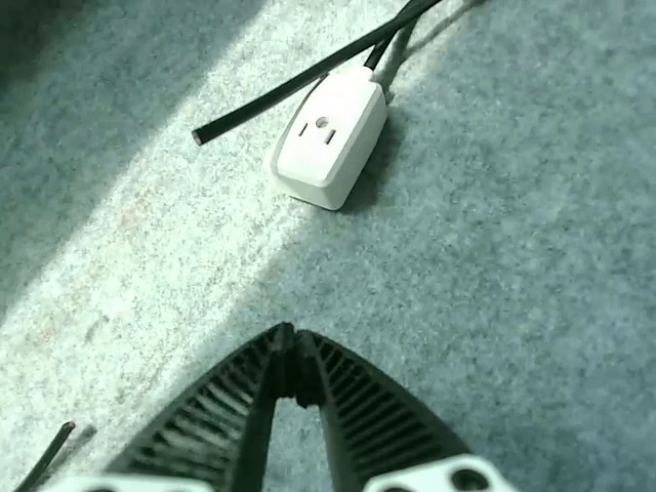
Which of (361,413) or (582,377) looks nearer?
(361,413)

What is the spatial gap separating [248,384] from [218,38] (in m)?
0.20

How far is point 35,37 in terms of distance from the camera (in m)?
0.28

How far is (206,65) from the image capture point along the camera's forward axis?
0.758 feet

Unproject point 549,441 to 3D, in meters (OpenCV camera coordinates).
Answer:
(0.062, 0.058, 0.137)

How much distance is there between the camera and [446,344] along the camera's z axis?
0.15 m

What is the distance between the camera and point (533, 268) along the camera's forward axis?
156 millimetres

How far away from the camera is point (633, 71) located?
0.557ft

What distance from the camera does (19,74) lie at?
10.75 inches

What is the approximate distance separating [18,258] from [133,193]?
6.5cm

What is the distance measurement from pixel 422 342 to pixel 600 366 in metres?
0.05

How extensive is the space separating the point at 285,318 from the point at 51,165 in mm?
157

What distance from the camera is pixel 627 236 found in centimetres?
15.1

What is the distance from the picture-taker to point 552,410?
14.0cm

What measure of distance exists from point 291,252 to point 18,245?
141 millimetres

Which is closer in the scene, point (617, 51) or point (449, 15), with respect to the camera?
point (617, 51)

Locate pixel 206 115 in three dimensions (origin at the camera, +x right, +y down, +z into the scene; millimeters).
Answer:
(-63, -62, 219)

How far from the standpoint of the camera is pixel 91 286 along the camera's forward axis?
0.662 ft

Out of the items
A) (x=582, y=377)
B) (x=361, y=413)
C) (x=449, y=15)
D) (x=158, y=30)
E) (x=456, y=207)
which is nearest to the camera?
(x=361, y=413)

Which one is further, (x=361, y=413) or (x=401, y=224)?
(x=401, y=224)

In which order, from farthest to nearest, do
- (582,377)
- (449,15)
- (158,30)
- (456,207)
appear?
(158,30)
(449,15)
(456,207)
(582,377)

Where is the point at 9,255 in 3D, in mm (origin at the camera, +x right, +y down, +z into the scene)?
(-158, 4, 222)

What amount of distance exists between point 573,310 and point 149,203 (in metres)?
0.18
